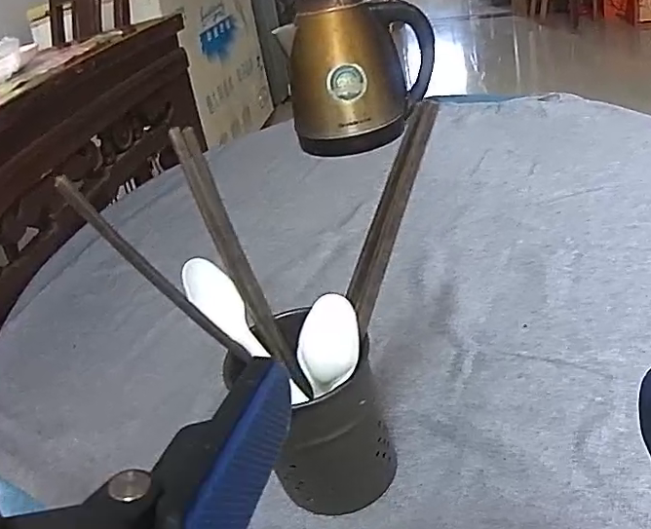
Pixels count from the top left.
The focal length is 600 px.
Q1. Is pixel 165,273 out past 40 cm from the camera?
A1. Yep

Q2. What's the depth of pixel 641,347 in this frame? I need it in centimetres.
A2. 37.8 cm from the camera.

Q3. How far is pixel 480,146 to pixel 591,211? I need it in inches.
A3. Close to 8.6 in.

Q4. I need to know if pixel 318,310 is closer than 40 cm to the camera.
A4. Yep

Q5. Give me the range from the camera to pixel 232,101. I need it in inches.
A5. Somewhere near 91.9 in.

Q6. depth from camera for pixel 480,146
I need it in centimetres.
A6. 72.6 cm from the camera.

